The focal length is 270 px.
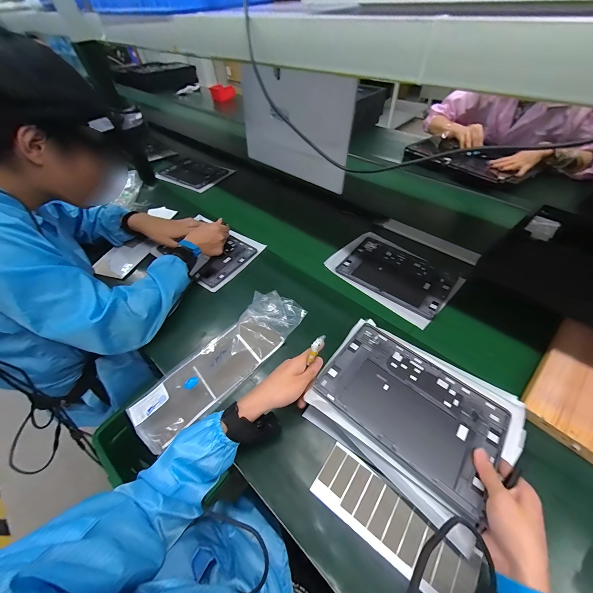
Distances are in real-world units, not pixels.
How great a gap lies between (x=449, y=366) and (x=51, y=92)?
2.731 ft

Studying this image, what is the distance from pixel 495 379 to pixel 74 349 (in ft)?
2.788

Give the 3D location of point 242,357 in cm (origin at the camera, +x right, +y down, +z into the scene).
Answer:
(-10.5, 11.9, 52.1)

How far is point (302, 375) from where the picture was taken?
16.55 inches

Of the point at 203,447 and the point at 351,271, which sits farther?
the point at 351,271

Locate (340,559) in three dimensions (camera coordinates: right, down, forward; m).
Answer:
(0.059, 0.349, 0.356)

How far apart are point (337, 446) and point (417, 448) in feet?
0.401

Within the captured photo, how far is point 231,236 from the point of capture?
2.534 ft

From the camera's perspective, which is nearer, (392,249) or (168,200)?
(392,249)

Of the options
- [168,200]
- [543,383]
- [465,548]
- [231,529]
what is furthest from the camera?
[168,200]

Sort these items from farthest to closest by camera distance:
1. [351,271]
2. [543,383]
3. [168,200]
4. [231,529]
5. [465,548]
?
[168,200], [351,271], [231,529], [543,383], [465,548]

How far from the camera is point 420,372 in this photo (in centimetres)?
44.8

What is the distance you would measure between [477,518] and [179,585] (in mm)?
370

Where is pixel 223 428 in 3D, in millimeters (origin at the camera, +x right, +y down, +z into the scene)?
(-105, 188, 383)

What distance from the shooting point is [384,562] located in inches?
13.47

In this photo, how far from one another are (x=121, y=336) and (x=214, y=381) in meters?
0.213

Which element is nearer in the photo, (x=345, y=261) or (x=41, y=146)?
(x=41, y=146)

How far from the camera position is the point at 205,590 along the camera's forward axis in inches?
13.27

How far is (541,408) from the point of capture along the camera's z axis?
16.73 inches

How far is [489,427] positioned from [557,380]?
17.7 cm

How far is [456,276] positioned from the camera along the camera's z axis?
655 millimetres

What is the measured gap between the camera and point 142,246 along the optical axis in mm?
795

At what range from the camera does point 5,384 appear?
1.902 ft
